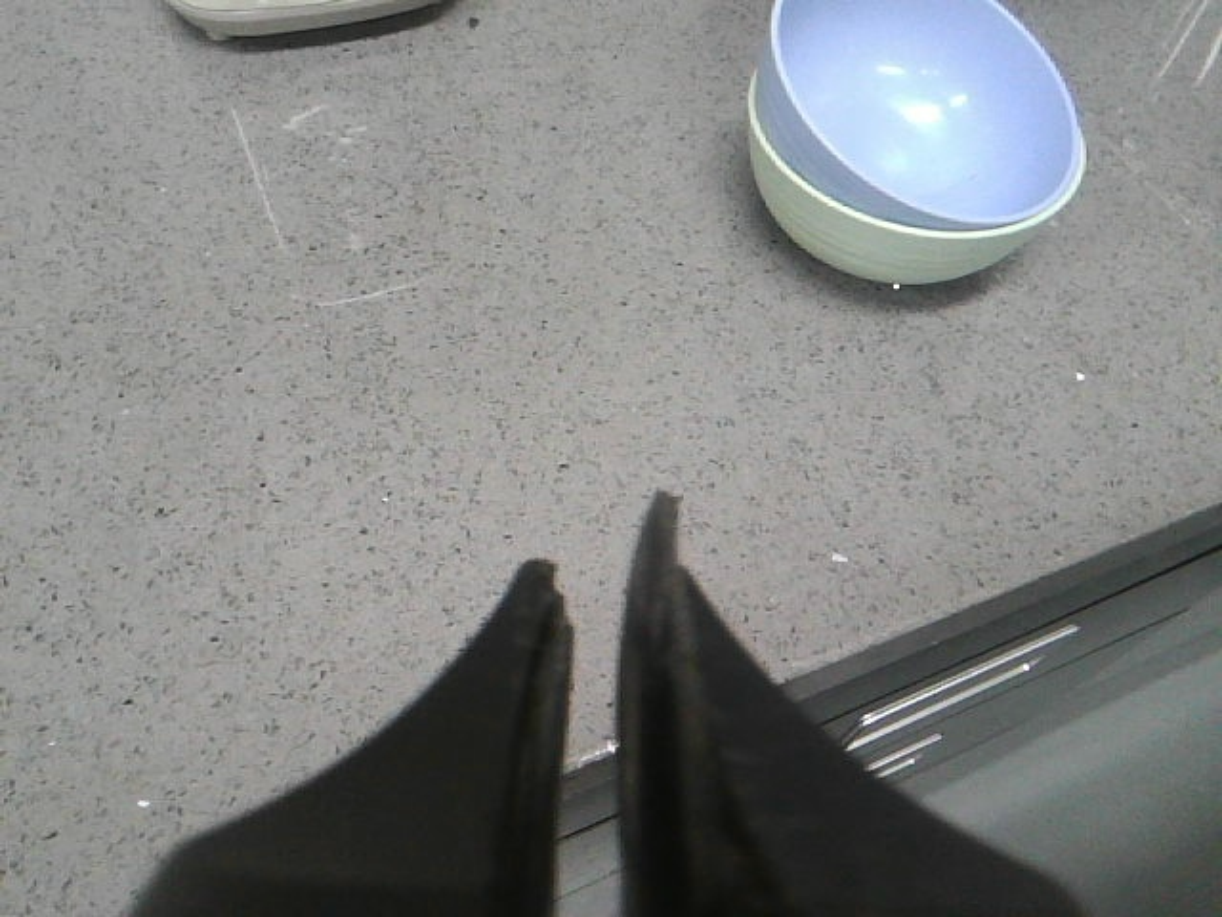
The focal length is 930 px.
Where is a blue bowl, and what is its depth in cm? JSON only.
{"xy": [923, 113], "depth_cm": 42.8}
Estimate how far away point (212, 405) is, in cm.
33.7
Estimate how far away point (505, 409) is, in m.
0.345
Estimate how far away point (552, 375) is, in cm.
35.5
